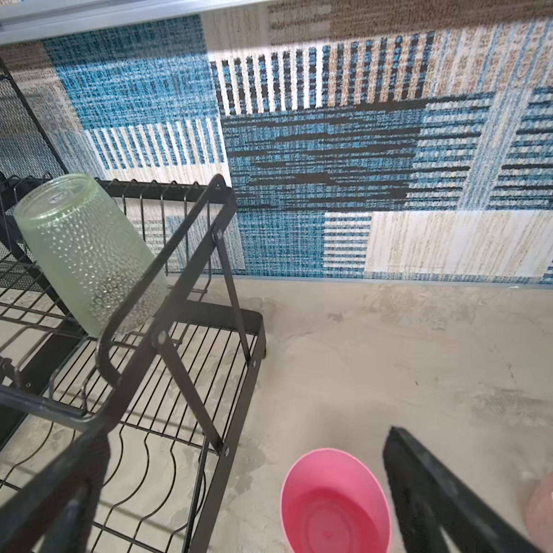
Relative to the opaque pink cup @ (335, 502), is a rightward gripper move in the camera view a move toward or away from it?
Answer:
Toward.
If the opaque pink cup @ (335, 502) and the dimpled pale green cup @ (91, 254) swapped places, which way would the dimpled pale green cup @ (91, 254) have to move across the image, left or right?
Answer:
Right.
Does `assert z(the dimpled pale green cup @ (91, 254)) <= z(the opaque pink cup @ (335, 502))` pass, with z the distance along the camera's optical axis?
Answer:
Yes.
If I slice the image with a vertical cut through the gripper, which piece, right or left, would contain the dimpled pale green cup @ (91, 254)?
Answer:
Left.
